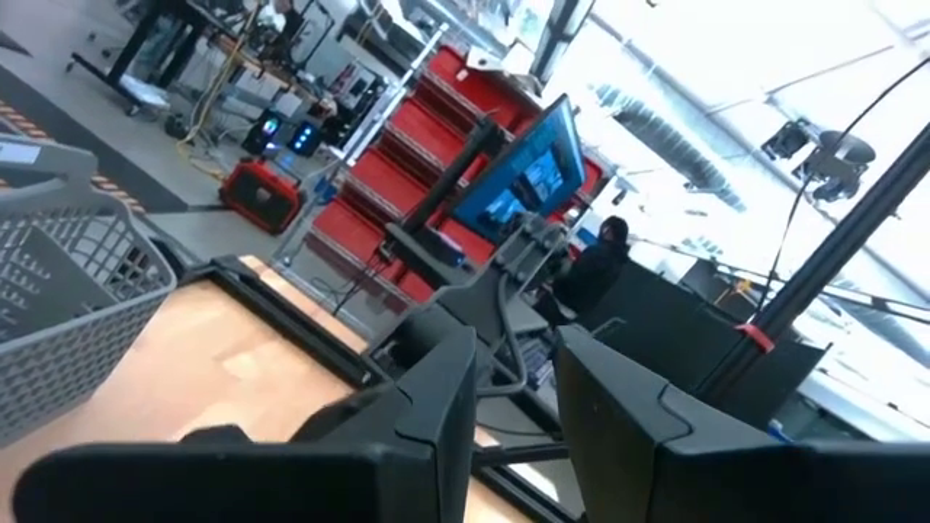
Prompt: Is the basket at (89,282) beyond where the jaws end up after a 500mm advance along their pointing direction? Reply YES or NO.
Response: NO

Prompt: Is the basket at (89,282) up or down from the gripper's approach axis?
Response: Shift down.

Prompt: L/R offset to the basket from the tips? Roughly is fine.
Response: For the basket: 333mm to the left.

